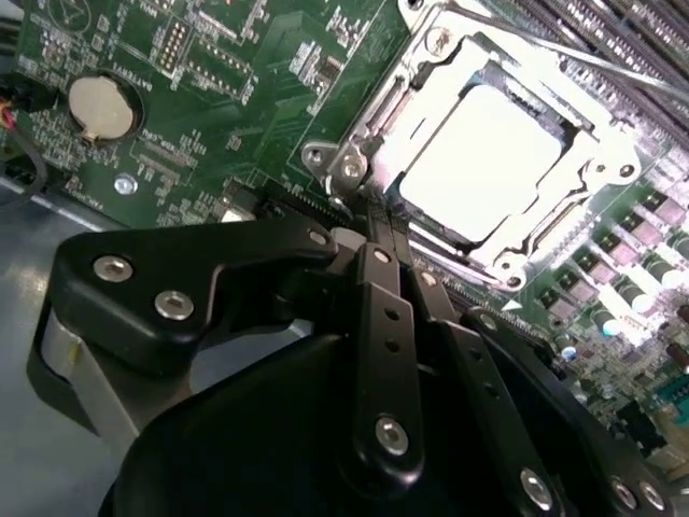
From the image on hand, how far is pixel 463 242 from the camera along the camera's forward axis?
6.27 inches

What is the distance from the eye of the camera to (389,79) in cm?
13.1

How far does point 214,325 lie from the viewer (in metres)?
0.092

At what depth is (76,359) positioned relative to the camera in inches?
2.82

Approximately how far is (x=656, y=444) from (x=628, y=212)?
0.361ft

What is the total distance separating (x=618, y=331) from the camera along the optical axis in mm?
174

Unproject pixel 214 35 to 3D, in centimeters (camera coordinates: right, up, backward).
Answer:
(-3.9, 6.8, -12.9)

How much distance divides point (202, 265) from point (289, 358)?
25mm

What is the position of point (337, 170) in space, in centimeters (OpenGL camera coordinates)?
(-0.2, 2.9, -14.6)

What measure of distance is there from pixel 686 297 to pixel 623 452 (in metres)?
0.125

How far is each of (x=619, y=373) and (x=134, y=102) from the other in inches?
9.07

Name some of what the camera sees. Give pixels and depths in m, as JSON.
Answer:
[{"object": "closed cover", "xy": [588, 179], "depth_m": 0.145}]

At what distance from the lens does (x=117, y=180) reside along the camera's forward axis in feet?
0.497

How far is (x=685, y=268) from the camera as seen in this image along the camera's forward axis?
6.65 inches

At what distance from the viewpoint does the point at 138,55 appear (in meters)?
0.132

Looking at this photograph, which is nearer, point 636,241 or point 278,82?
point 278,82

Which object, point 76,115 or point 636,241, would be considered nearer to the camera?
point 76,115

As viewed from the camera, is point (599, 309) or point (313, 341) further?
point (599, 309)
